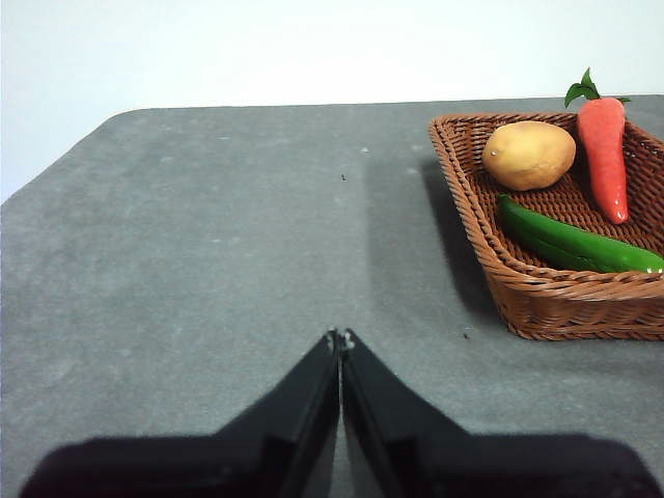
| closer: pixel x=274, y=415 or pixel x=615, y=200 | pixel x=274, y=415 |
| sensor-to-pixel x=480, y=77 distance | 717 mm |
| Distance (pixel x=274, y=415, pixel x=480, y=77) | 732 mm |
| measured depth of pixel x=114, y=103 | 719 mm |
| pixel x=288, y=214 camera distance | 437 mm |
| more distant of pixel x=175, y=339 / pixel x=330, y=206 | pixel x=330, y=206 |
| point-to-point distance pixel x=615, y=200–pixel x=330, y=206 | 242 mm |
